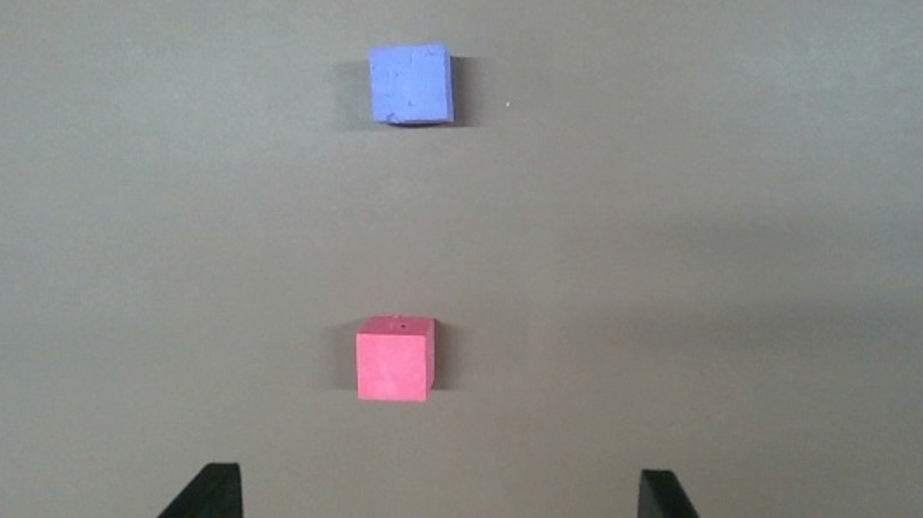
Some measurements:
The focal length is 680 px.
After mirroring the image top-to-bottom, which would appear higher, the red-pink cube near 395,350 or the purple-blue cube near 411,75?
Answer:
the red-pink cube
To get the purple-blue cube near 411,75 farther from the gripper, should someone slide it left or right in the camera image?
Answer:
left
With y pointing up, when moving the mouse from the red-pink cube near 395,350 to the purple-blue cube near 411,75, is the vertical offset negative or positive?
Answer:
positive
